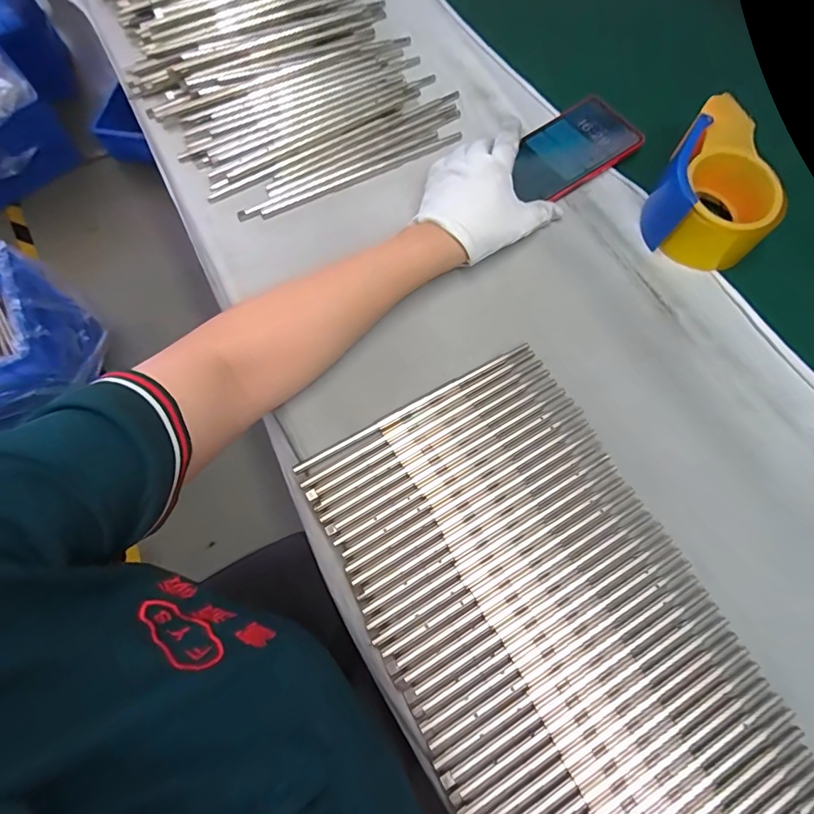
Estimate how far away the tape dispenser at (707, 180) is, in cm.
41.4
